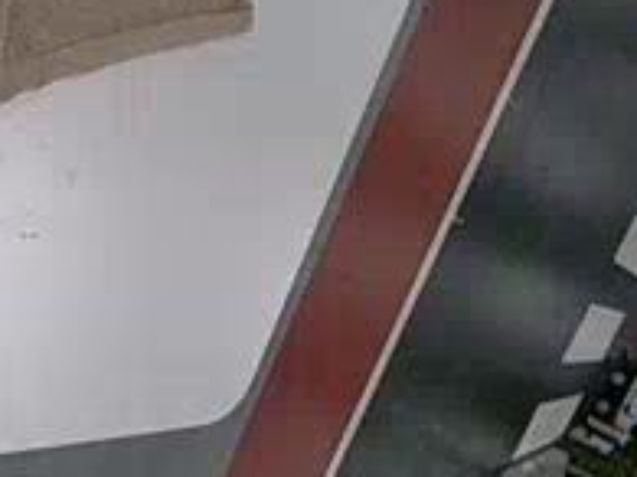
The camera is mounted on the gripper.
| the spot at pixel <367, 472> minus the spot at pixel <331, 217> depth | 1.3 m. |
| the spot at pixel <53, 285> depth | 0.4 m. |
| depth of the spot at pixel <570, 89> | 3.7 m. |
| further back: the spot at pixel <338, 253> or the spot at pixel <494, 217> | The spot at pixel <494, 217>. |
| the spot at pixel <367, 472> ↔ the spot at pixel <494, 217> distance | 1.4 m. |
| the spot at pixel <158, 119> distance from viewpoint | 0.4 m. |
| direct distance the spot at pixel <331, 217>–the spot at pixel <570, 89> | 1.9 m. |
